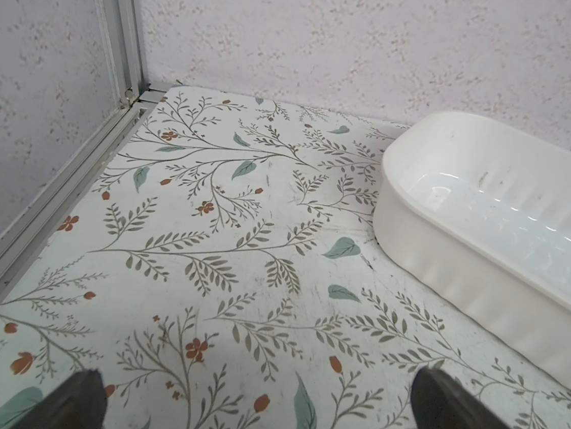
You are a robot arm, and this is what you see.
which farther the storage box at (543, 232) vs the surface at (40, 312): the storage box at (543, 232)
camera-to-surface at (47, 78) distance: 31.1 cm
real distance the surface at (258, 5) to the storage box at (543, 232): 35.7 cm
est. distance the surface at (321, 293) to the surface at (158, 44): 36.0 cm
depth reading for the surface at (321, 293): 24.1 cm
the surface at (158, 44) camera range: 41.6 cm
camera range to the surface at (258, 5): 37.6 cm
